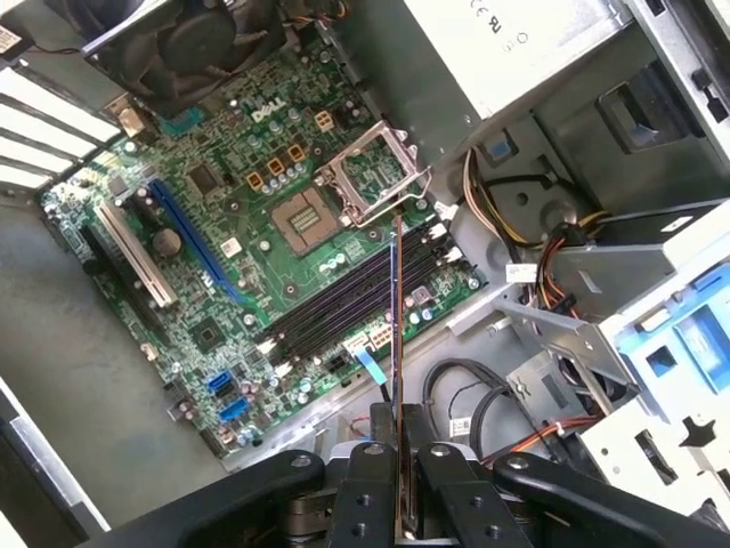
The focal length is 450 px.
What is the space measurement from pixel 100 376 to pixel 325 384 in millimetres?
153

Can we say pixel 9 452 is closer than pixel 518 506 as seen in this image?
No

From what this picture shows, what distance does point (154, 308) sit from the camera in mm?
338

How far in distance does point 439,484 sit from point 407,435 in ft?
0.117

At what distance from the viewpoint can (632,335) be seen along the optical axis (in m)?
0.203

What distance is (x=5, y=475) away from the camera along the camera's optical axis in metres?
0.184

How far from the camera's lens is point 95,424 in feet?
0.850

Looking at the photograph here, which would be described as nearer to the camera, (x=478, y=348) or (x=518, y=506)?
(x=518, y=506)

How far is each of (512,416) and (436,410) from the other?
0.062 meters

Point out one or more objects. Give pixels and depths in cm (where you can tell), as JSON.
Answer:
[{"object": "motherboard", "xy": [193, 217], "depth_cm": 33.9}, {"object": "ram", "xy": [395, 341]}, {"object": "CPU socket", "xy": [302, 220], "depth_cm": 34.0}]

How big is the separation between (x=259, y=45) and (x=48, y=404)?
0.775ft

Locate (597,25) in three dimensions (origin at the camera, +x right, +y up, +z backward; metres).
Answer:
(0.104, 0.113, -0.200)

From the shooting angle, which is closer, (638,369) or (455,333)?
(638,369)

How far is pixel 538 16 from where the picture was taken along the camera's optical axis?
0.199m

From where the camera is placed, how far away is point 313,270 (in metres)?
0.343

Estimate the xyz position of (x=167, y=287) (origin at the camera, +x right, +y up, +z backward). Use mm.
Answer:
(-147, -6, -333)

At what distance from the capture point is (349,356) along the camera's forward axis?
34.5cm

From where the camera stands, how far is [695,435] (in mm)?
207
